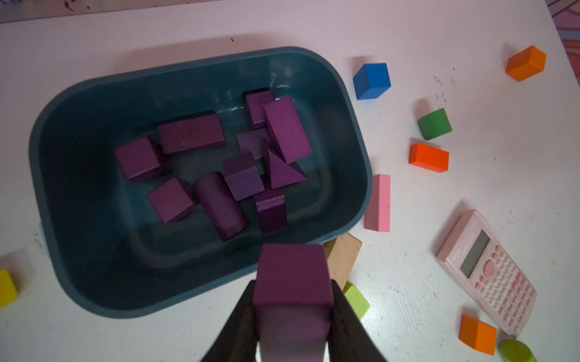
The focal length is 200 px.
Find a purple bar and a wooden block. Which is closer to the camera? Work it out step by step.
Purple bar: pixel (196, 133), depth ~ 20.4 cm
Wooden block: pixel (427, 157), depth ~ 26.1 cm
Compare the depths: 20.4 < 26.1
Closer: purple bar
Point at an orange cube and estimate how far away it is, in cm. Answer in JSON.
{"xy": [478, 335], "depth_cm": 23.9}
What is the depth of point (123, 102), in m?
0.171
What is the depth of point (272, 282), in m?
0.079
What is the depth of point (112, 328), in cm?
18.5
